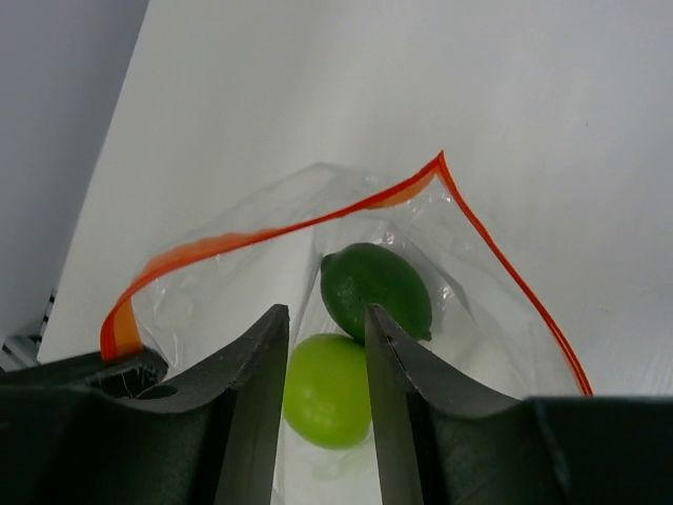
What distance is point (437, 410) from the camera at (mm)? 61
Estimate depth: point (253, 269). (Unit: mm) 396
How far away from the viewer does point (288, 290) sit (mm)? 376
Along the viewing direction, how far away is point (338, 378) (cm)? 28.1
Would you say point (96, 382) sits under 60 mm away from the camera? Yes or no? No
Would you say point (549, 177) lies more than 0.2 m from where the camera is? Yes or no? Yes
